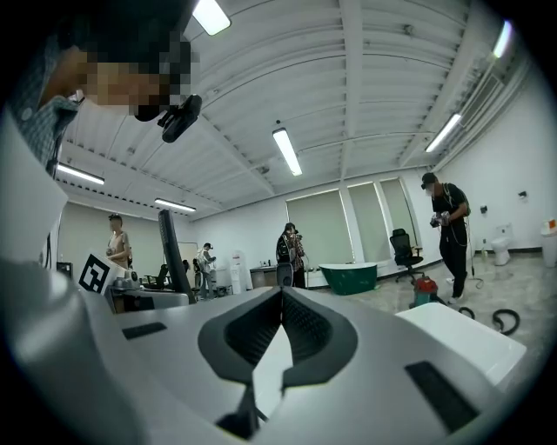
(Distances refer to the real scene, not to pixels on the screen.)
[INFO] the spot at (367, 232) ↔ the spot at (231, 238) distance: 4.1 m.
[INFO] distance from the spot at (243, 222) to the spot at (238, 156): 2.4 m.
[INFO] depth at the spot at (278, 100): 1.4 m.
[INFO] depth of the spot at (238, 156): 2.2 m.
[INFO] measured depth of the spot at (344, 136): 2.1 m.
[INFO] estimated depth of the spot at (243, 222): 4.2 m.
